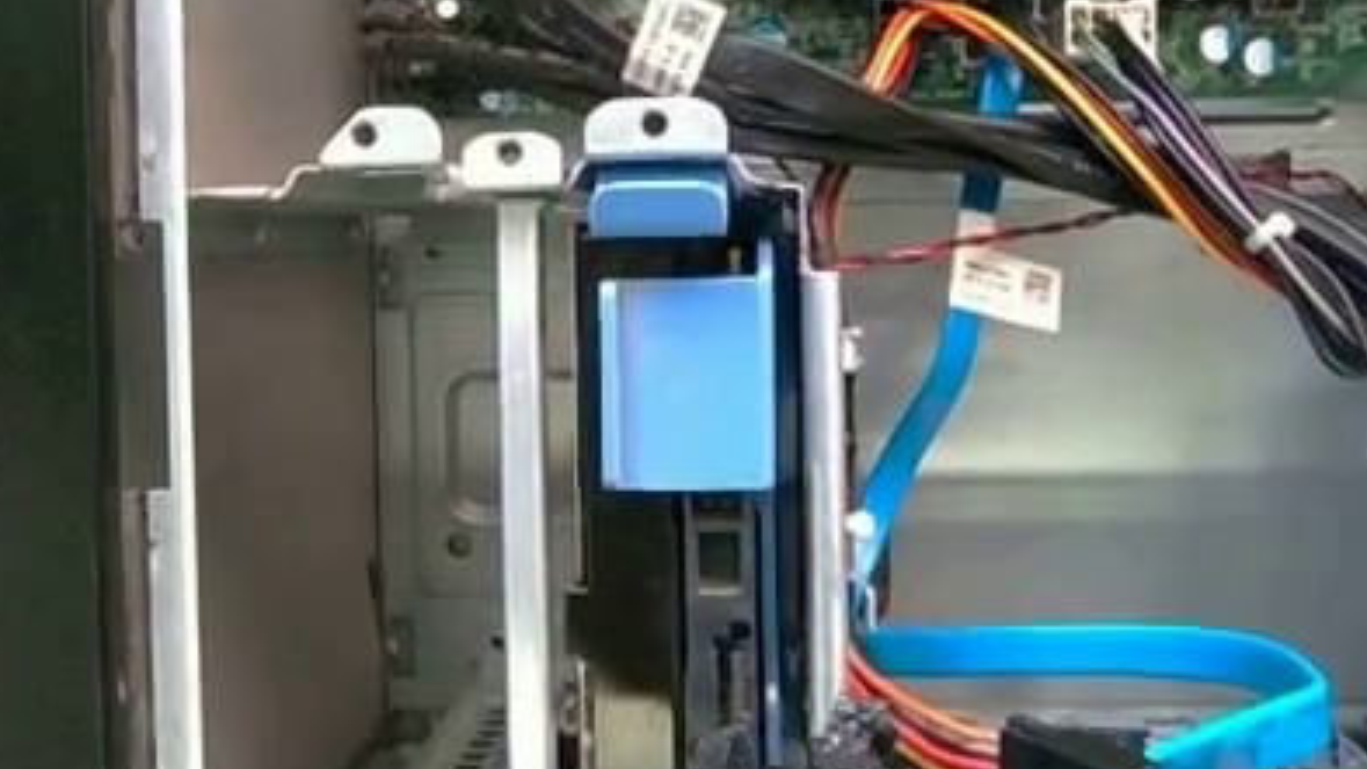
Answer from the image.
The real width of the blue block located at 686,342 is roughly 21mm.
